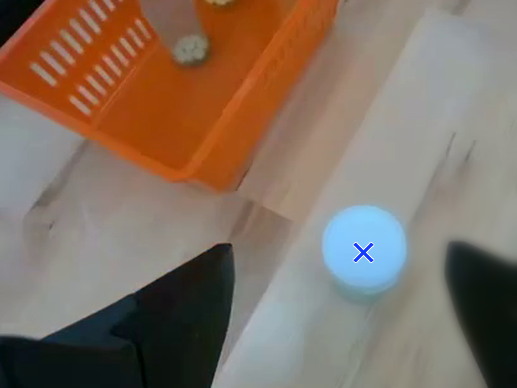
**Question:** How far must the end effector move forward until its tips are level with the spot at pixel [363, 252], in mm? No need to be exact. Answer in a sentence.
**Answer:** I'd say 14 millimetres.

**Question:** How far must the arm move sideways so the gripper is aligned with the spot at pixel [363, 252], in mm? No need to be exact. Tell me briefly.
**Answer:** 7 millimetres right, roughly.

